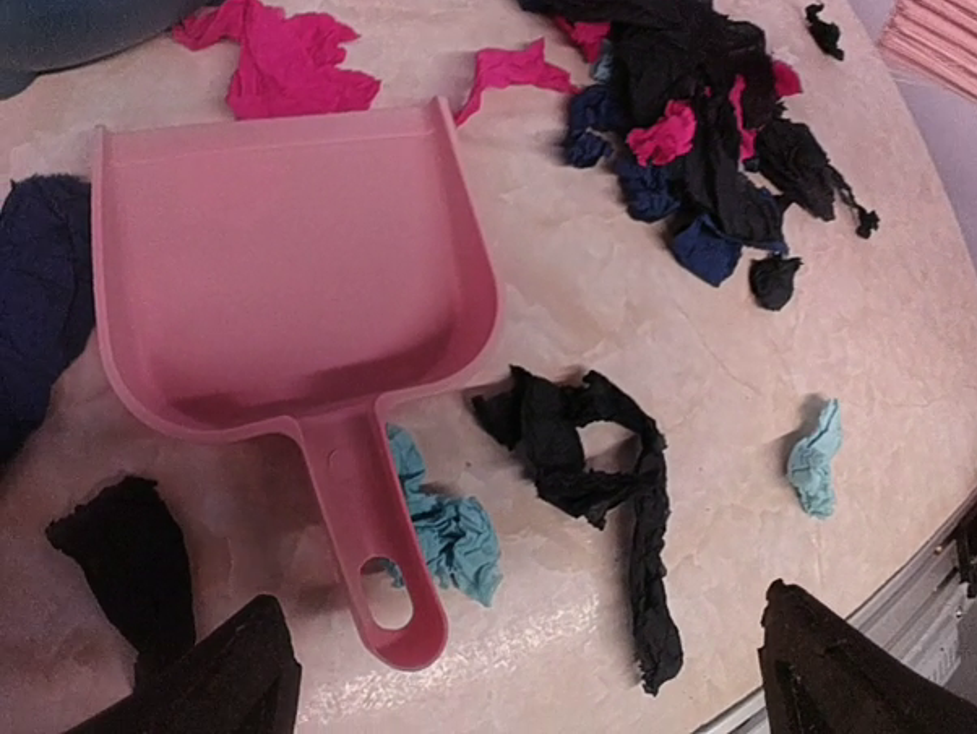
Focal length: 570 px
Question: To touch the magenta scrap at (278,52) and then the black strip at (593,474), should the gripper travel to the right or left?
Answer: right

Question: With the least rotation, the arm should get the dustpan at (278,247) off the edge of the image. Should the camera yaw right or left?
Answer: right

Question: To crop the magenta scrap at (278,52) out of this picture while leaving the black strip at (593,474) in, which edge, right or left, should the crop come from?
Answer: left

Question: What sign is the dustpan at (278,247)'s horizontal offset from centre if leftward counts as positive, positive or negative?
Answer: positive

